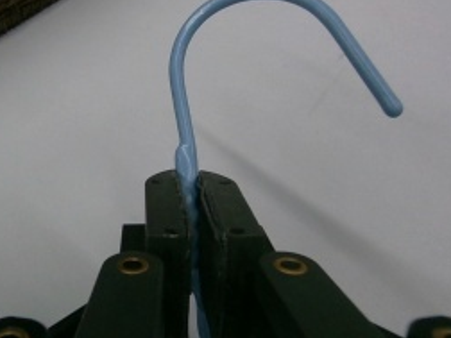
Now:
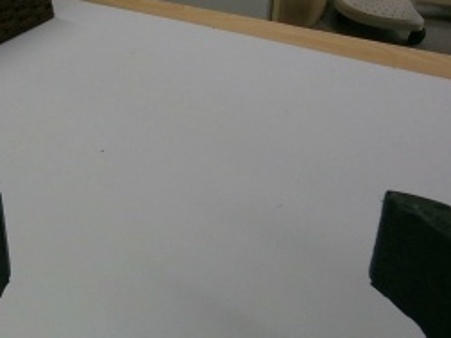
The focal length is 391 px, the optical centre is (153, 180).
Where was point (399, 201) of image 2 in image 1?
on the gripper
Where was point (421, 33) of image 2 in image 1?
out of view
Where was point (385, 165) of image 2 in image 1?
out of view
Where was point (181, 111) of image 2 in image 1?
out of view
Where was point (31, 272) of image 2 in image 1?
out of view
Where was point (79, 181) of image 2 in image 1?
out of view
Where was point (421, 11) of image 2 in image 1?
out of view
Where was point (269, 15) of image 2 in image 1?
out of view
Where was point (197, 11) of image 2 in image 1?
out of view
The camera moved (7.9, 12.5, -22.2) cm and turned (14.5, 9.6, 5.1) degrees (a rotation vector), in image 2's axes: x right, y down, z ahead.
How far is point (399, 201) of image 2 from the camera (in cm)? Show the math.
In image 1: it moves with the camera, so can't triangulate
Estimated depth ≈ 8.3 cm
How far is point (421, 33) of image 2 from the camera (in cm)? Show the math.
In image 1: out of view, so can't triangulate
Estimated depth ≈ 154.8 cm
